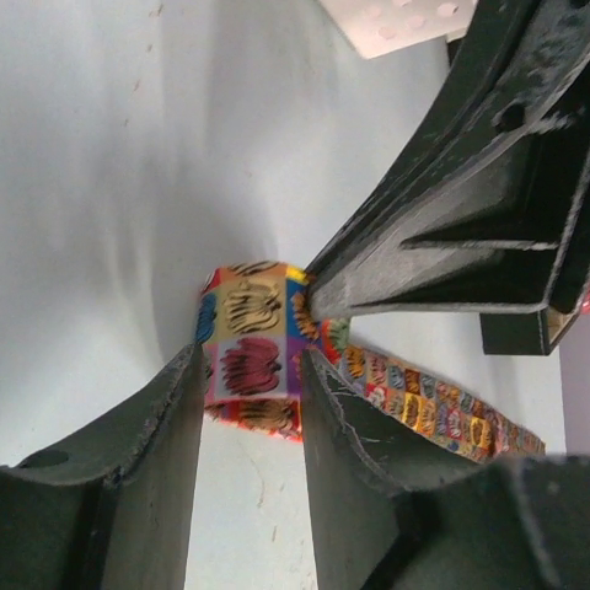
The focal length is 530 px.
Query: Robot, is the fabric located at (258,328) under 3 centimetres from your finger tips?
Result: Yes
